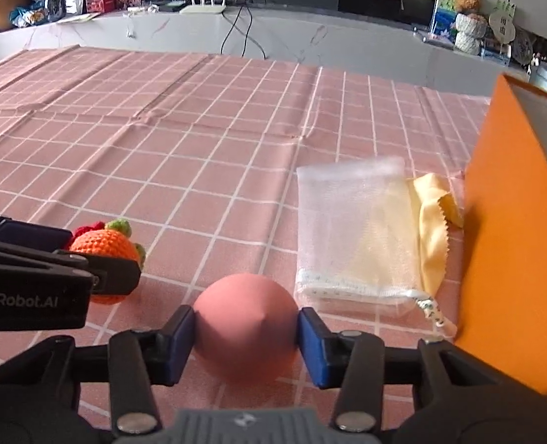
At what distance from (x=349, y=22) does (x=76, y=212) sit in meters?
1.508

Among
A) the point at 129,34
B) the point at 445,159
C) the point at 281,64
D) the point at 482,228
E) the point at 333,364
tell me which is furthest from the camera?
the point at 129,34

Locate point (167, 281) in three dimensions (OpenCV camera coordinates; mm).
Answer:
(-67, 38, 228)

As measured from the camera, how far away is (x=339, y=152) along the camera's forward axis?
0.360 meters

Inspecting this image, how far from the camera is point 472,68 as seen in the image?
1.321m

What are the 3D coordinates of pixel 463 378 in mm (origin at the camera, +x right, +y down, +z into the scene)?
(46, 37, 75)

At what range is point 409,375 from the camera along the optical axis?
3.40 inches

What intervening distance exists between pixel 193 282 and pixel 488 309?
0.176 meters

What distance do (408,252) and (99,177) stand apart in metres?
0.260

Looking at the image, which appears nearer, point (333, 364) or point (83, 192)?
point (333, 364)

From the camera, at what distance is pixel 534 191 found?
0.152 metres

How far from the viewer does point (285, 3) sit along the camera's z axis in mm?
1562

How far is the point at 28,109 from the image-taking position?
419 millimetres

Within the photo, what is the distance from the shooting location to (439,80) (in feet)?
4.581

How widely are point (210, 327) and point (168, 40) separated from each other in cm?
170.4

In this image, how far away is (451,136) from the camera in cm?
42.0

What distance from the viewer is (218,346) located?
0.395 ft

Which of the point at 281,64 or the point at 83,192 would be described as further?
the point at 281,64

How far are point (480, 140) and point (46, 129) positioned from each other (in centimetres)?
46.9

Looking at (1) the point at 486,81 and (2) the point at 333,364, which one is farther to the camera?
(1) the point at 486,81

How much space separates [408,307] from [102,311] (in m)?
0.191

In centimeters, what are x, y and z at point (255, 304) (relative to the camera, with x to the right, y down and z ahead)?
(-0.6, 2.8, 12.4)

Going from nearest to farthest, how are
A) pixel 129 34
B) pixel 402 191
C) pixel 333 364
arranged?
pixel 333 364, pixel 402 191, pixel 129 34
